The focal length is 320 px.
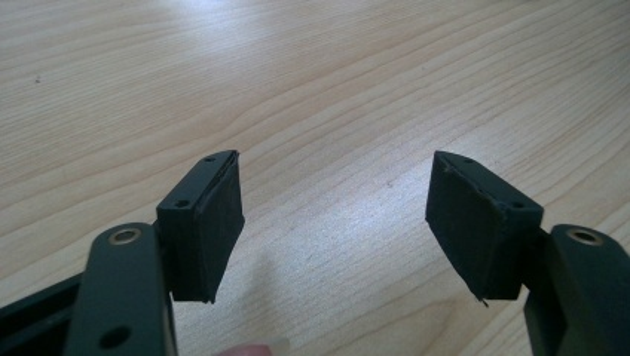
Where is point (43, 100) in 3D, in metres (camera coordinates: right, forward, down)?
(-0.149, 0.175, -0.043)

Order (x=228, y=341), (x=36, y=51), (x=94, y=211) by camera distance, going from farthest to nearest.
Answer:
(x=36, y=51) > (x=94, y=211) > (x=228, y=341)

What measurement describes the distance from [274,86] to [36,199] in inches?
4.94

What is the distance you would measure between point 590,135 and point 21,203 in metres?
0.278

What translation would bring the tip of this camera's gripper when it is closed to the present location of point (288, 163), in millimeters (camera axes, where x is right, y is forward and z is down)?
(-17, 48, -2)

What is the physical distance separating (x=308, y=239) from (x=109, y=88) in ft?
0.472

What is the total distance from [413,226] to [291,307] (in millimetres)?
62

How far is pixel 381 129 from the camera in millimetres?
167

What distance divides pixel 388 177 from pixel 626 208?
4.24 inches

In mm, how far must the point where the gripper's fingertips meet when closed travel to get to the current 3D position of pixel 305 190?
43

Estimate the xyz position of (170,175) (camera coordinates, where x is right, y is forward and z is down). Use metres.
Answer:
(-0.068, 0.152, -0.001)

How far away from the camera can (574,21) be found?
0.216 m

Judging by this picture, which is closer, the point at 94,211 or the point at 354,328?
the point at 354,328

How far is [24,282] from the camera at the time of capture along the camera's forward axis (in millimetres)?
126

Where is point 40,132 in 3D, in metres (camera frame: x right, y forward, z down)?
(-0.141, 0.164, -0.023)

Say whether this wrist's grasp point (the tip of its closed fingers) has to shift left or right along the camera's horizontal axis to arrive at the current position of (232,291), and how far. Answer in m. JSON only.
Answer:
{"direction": "left", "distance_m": 0.037}

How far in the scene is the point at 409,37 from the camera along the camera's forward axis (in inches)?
8.11

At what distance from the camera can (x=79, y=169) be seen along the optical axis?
0.153 meters

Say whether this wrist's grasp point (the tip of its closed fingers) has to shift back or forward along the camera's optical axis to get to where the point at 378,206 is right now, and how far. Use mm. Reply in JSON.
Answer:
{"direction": "forward", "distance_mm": 37}

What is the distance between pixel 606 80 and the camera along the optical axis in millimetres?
187

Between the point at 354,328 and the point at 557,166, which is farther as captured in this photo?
the point at 557,166

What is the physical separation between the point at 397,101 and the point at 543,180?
0.081m

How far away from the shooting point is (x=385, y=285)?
127 millimetres

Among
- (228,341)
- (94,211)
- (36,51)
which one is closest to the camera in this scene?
(228,341)

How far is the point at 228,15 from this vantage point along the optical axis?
21.6 centimetres

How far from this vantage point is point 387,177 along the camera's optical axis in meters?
0.152

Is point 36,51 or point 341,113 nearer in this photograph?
point 341,113
